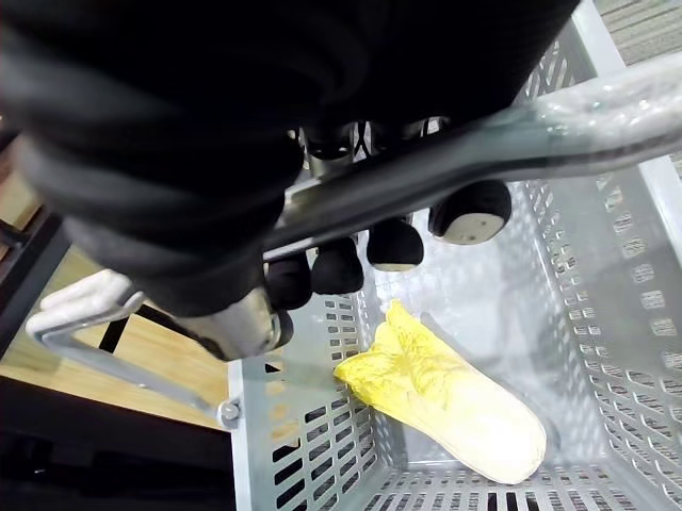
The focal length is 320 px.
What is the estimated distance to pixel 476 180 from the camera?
75mm

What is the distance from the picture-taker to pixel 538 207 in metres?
0.31

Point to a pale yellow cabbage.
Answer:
(448, 399)

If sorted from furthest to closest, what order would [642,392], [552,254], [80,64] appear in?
[552,254]
[642,392]
[80,64]

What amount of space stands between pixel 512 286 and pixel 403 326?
0.382ft

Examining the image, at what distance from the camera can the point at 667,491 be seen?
18.6 centimetres

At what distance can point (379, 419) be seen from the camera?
0.35m

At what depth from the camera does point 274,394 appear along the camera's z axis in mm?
234

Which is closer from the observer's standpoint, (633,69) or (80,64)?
(80,64)

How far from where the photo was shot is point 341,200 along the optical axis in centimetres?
8.1

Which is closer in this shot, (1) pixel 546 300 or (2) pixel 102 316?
(2) pixel 102 316

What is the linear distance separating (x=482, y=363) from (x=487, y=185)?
0.29 m

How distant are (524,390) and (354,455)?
172 millimetres

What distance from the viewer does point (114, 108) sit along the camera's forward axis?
0.04 metres

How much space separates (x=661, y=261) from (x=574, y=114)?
0.14m

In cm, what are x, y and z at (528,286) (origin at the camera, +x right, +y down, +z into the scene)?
(19.4, 1.9, 32.0)

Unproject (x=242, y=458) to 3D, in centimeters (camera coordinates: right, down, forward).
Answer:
(-5.6, 11.9, 20.1)

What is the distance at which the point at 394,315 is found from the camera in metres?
0.34
